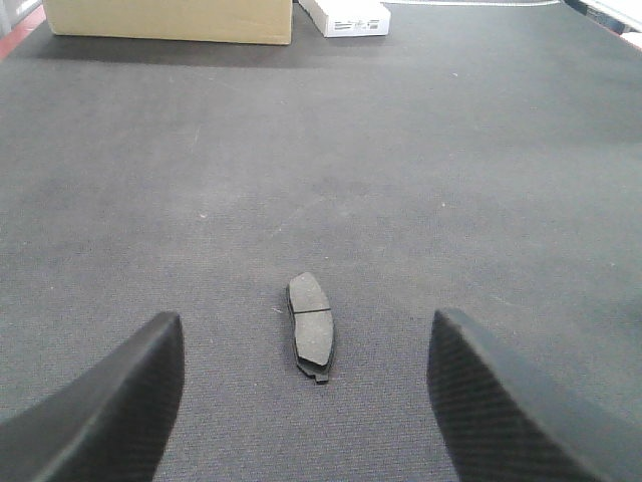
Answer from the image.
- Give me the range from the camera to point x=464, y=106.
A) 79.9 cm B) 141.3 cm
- A
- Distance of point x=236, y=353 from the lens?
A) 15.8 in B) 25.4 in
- A
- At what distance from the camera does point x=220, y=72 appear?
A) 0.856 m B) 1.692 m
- A
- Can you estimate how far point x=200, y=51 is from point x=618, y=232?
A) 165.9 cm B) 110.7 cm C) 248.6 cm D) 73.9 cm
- D
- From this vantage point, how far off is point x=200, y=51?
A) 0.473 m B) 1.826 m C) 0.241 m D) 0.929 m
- D
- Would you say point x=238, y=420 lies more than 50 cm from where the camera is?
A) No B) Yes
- A
